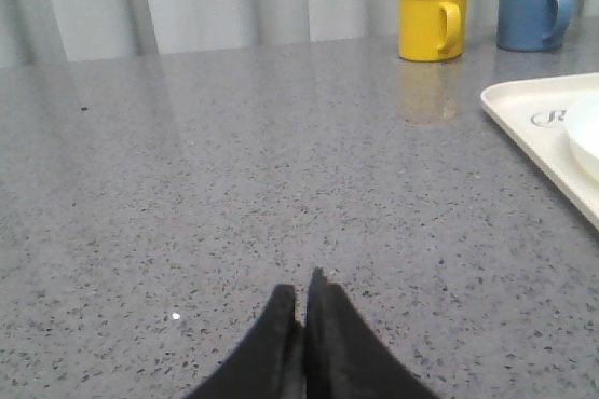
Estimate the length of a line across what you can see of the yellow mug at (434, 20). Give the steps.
Actual span ~ 6.6 cm
Edge pixels: (399, 22), (464, 19)
Apparent span = sqrt((464 - 399)**2 + (22 - 19)**2) = 65 px
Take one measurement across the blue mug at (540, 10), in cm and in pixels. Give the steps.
Actual span ~ 7.3 cm
Edge pixels: (499, 9), (573, 11)
Apparent span = sqrt((573 - 499)**2 + (11 - 9)**2) = 74 px
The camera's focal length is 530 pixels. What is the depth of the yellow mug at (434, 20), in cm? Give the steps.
Distance from the camera = focal length * actual span / apparent span = 530 * 6.6 / 65 = 53.8 cm
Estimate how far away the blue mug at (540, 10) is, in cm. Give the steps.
Distance from the camera = focal length * actual span / apparent span = 530 * 7.3 / 74 = 52.3 cm
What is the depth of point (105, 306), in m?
0.23
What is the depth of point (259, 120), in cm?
43.6
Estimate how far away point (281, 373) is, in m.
0.08
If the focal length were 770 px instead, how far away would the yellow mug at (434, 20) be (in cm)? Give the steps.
Distance from the camera = focal length * actual span / apparent span = 770 * 6.6 / 65 = 78.2 cm
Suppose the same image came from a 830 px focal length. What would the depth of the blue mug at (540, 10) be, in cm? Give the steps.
Distance from the camera = focal length * actual span / apparent span = 830 * 7.3 / 74 = 81.9 cm
